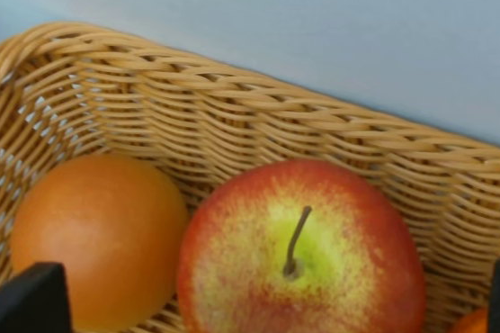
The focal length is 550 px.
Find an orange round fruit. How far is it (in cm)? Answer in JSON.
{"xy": [106, 214], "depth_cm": 19.8}
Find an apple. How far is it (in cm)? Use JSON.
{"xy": [299, 268], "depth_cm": 17.2}
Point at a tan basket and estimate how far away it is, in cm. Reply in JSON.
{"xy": [68, 90], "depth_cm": 22.0}
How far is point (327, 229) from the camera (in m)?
0.175
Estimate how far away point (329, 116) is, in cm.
19.2
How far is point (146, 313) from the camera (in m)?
0.208
